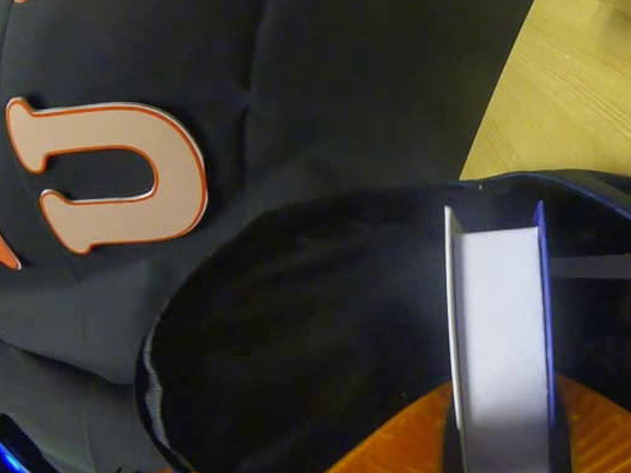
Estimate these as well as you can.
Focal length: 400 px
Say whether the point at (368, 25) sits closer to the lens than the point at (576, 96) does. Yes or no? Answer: no
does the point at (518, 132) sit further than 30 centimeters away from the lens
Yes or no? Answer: yes
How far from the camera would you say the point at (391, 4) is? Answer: 36.6 centimeters
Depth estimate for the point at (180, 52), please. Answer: 37.8 centimeters
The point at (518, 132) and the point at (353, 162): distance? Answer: 23.0 centimeters
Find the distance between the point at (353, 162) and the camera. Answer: 54.2 centimeters
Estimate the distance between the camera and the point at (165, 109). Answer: 43.1 centimeters
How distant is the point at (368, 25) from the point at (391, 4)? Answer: 3.7 centimeters
